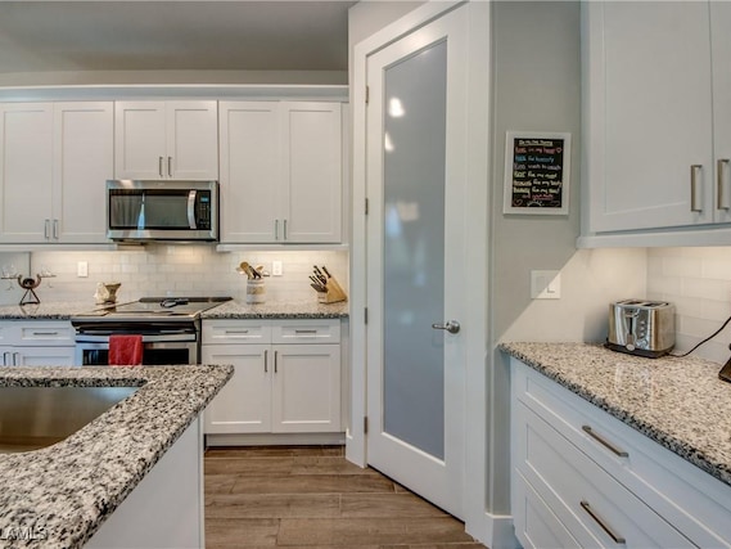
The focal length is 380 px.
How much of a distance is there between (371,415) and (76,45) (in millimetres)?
3481

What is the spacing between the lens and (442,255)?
6.10 ft

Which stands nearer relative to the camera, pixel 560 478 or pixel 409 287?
pixel 560 478

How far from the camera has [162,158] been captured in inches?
110

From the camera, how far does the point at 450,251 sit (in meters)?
1.80

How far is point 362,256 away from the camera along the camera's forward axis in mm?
2243

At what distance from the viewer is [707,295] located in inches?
53.5

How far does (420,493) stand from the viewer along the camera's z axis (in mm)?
1995

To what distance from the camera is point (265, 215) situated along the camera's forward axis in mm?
2826

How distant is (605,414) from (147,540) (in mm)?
1151

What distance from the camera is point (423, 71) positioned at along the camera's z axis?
1928mm

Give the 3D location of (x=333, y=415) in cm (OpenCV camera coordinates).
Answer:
(-22, 96, 257)

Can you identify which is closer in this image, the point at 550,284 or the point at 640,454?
the point at 640,454

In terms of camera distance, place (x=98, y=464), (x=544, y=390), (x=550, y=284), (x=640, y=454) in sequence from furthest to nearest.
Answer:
(x=550, y=284)
(x=544, y=390)
(x=640, y=454)
(x=98, y=464)

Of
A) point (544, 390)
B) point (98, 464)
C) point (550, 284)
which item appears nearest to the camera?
point (98, 464)

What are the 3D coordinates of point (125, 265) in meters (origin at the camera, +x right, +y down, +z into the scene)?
(-1.96, -0.07, 3.10)

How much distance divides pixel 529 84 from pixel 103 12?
2787mm

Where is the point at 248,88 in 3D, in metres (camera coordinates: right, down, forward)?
(-0.84, -1.34, 2.73)

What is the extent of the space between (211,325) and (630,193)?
2393 mm

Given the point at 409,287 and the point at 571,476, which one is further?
the point at 409,287

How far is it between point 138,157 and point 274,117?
3.45ft

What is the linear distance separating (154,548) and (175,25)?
10.1 ft

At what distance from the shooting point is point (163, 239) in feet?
9.01
